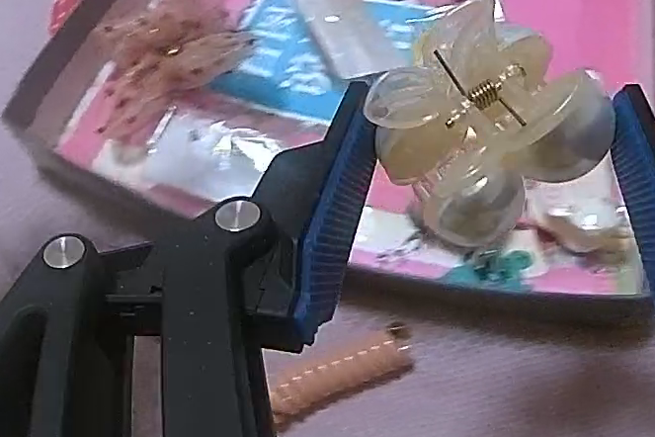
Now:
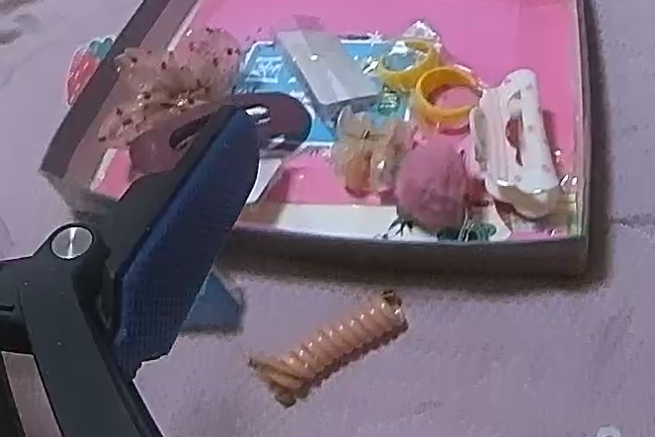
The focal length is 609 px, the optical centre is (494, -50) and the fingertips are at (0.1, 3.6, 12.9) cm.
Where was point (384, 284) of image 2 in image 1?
[392, 312]
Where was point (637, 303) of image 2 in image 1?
out of view
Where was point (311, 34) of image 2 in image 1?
out of view
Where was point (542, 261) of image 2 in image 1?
[584, 311]
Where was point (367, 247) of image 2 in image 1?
[376, 271]
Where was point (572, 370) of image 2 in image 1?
out of view
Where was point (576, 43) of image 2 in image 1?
[648, 41]
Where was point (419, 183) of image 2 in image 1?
[446, 190]
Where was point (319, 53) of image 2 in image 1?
[341, 13]
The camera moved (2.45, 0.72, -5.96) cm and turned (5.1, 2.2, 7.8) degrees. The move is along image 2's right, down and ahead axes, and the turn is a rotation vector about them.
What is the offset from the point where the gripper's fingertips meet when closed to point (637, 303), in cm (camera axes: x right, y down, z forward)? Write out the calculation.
Match in image 1: out of view, so can't triangulate
Depth ~ 23.1 cm
Right of the camera ~ 6.3 cm
Down from the camera ~ 15.6 cm
Offset = (right, down, depth) - fingertips = (6.3, 15.6, 23.1) - (0.1, 3.6, 12.9) = (6.2, 12.0, 10.2) cm
Between the fingers? no
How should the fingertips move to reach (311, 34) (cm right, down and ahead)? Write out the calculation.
Match in image 1: out of view, so can't triangulate
Depth ~ 36.5 cm
Right of the camera ~ -11.4 cm
Down from the camera ~ 5.2 cm
Offset = (right, down, depth) - fingertips = (-11.4, 5.2, 36.5) - (0.1, 3.6, 12.9) = (-11.5, 1.6, 23.6) cm
Between the fingers? no
